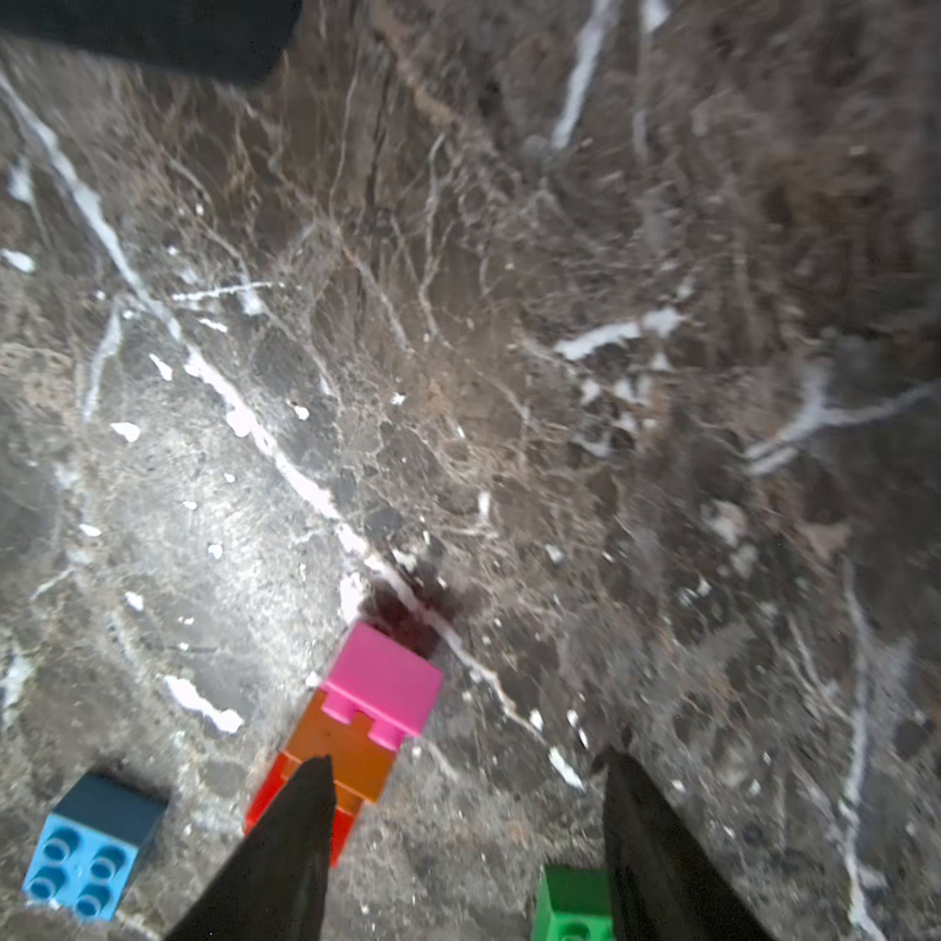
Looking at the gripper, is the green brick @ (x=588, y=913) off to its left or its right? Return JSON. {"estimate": "right"}
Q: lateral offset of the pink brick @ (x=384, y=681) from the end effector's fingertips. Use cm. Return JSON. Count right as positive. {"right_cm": -2.3}
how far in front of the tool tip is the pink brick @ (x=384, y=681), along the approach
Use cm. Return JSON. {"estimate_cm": 5.2}
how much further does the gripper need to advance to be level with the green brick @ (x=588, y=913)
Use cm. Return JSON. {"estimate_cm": 4.4}
